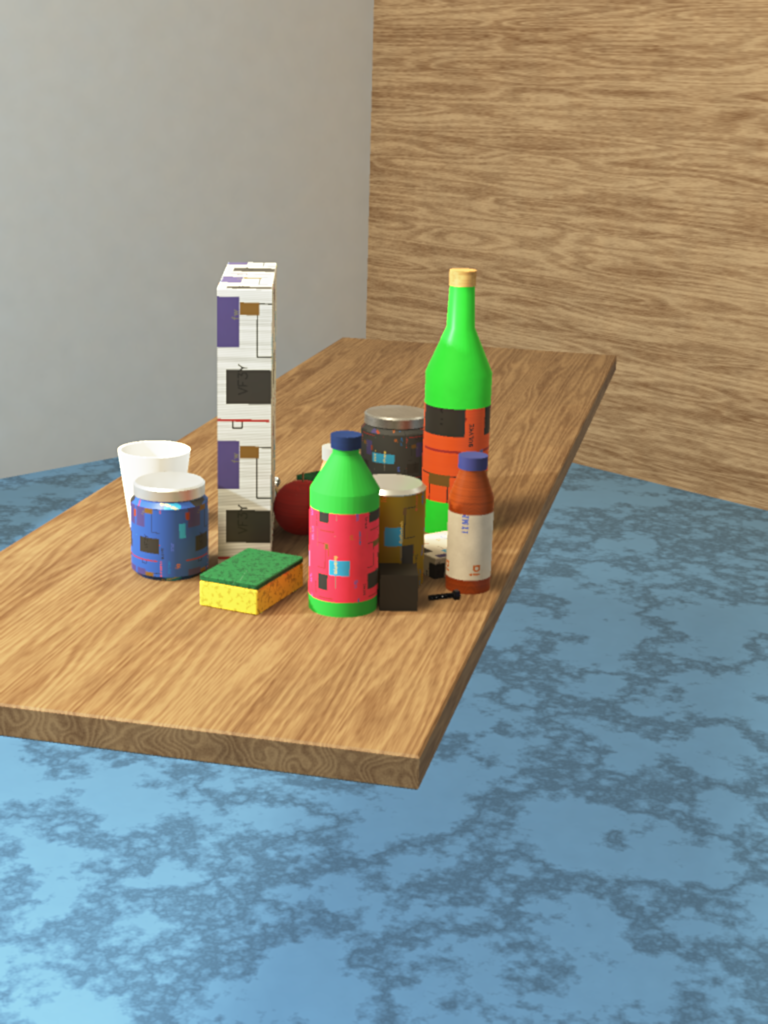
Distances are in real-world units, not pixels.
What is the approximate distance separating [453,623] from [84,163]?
402.9 centimetres

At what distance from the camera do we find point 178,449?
175.7cm

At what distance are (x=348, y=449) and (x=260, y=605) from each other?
0.176 m

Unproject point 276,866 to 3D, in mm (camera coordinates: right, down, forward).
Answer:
(-192, 632, 2710)

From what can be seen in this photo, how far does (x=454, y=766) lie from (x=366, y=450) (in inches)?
55.32

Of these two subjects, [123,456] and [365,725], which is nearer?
[365,725]

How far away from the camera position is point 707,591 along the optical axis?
4.232 metres

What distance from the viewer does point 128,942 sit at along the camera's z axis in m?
2.463

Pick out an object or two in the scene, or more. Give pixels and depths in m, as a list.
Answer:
- jar [169,526]: 1.549 m
- cube [398,587]: 1.495 m

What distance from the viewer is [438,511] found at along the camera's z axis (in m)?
1.743

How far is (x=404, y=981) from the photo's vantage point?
7.802 feet

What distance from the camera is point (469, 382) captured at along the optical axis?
1.698 meters

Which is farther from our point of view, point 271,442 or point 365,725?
point 271,442

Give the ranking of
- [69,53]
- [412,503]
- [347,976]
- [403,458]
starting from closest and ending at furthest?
[412,503], [403,458], [347,976], [69,53]

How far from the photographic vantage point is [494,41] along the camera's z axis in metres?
5.510

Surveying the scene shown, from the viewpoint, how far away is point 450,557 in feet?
5.105

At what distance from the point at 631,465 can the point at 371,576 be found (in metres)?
4.036

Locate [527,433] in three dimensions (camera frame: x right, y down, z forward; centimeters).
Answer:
(21.4, -11.7, 226.2)
